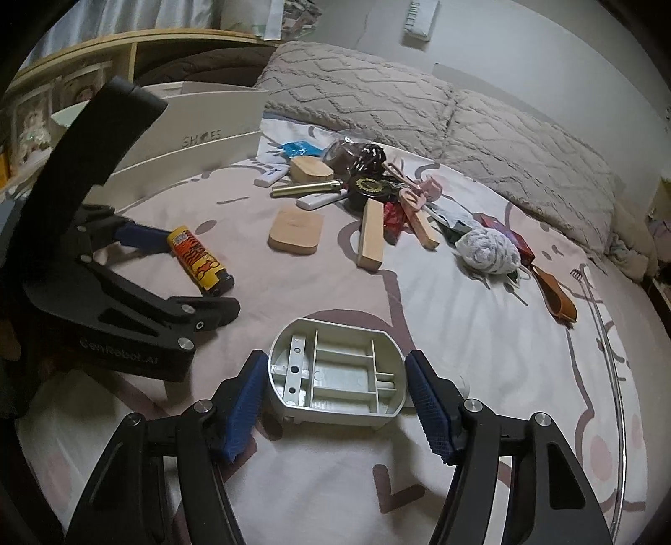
true distance the surface at <489, 447> to the surface at <225, 336> (inches) ... 5.3
camera depth of the surface at <440, 130> (inches) ... 24.6
viewer distance to the surface at <438, 310> (inches) ... 7.3
measured distance the surface at <438, 310> to the surface at <360, 159> (inches) ... 8.4
